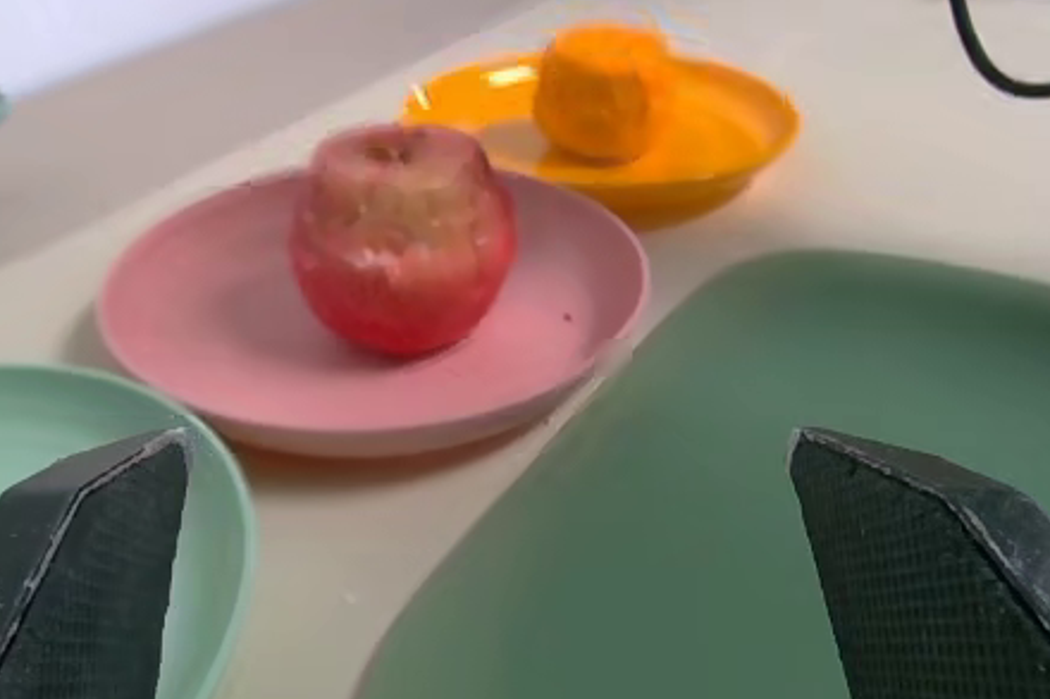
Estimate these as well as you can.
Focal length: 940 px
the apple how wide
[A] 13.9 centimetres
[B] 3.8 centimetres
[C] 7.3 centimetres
C
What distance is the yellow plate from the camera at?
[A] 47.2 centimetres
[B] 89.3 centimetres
A
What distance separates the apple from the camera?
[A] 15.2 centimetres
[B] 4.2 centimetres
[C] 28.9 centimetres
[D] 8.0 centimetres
C
